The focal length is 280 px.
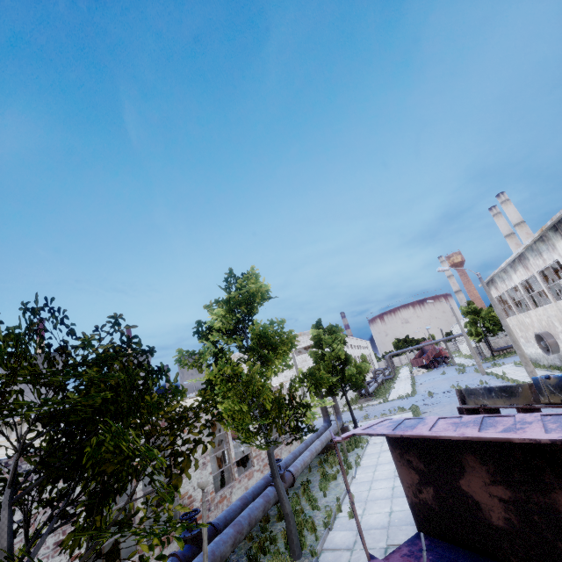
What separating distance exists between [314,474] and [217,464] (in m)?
6.54

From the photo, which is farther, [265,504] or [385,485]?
[385,485]

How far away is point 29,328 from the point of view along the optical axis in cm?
374

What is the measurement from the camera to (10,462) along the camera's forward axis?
7.25 meters

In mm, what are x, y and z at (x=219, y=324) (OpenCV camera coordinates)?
(-2365, 1660, 10734)

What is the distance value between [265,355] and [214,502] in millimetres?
8221

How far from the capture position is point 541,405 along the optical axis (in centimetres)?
924

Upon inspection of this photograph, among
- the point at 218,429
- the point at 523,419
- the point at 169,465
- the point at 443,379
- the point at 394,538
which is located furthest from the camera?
the point at 443,379

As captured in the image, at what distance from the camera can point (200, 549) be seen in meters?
8.55

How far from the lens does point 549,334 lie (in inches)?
944

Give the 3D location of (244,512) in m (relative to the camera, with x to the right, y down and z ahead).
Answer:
(-1.26, 7.97, 9.68)

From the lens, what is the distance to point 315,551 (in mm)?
8219

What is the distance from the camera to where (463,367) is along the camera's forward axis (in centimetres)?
4641

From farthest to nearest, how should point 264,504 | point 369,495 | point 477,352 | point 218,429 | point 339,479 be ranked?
point 477,352
point 218,429
point 339,479
point 369,495
point 264,504

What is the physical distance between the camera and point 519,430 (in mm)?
4938

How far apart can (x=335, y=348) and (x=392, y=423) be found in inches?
577

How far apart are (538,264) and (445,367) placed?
40.9 meters

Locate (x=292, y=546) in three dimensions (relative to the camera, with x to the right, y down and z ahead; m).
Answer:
(0.37, 8.19, 8.66)

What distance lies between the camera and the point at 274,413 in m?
9.20

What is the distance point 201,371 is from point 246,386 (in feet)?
8.32

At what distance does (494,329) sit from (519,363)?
15310 millimetres

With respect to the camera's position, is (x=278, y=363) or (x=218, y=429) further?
(x=218, y=429)

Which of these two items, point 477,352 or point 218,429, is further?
point 477,352
